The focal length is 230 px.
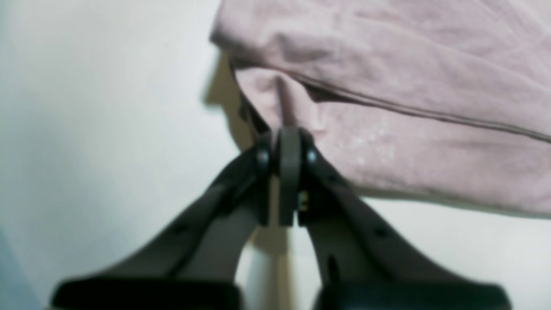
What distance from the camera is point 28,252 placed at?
0.102 metres

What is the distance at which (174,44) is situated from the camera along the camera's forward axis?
11.9 centimetres

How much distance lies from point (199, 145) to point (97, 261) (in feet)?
0.230

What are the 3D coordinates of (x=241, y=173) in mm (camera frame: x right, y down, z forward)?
(-15, 6, 88)

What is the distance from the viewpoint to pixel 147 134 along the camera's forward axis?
0.372 feet

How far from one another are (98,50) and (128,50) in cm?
1.3

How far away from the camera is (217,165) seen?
0.118m

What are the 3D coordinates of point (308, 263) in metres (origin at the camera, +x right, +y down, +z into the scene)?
(0.015, 0.056, 0.123)

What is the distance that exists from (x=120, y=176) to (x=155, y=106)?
0.123ft

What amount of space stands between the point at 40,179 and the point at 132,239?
0.049 m

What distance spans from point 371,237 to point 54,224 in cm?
13.4

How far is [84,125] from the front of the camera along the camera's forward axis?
109 millimetres

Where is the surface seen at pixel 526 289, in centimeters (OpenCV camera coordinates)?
(16.8, 9.0, 15.5)

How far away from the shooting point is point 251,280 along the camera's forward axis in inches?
4.63

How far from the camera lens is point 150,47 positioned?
4.61 inches

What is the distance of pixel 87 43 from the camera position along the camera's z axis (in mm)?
112

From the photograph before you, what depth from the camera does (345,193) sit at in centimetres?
7.9

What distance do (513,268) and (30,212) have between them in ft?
0.912
